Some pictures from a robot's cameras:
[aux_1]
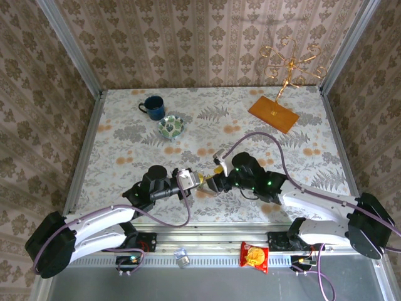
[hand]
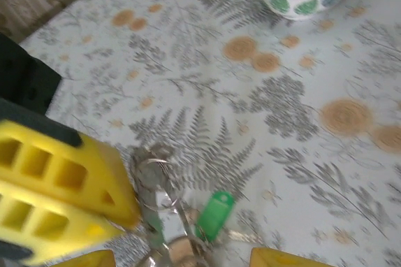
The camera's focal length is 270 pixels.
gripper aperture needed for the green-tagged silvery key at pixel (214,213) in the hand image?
It measures about 21 millimetres.

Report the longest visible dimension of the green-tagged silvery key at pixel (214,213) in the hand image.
48 millimetres end to end.

